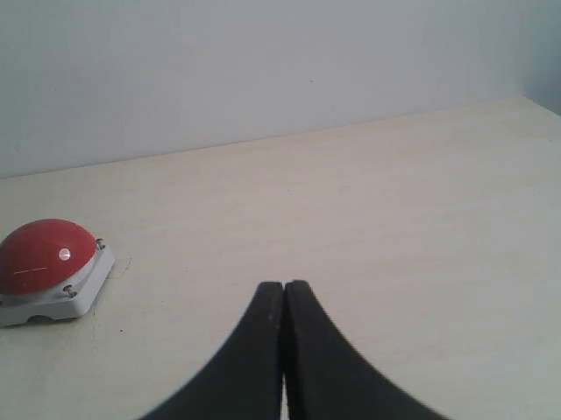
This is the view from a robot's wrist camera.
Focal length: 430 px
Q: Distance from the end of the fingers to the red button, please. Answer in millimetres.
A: 331 millimetres
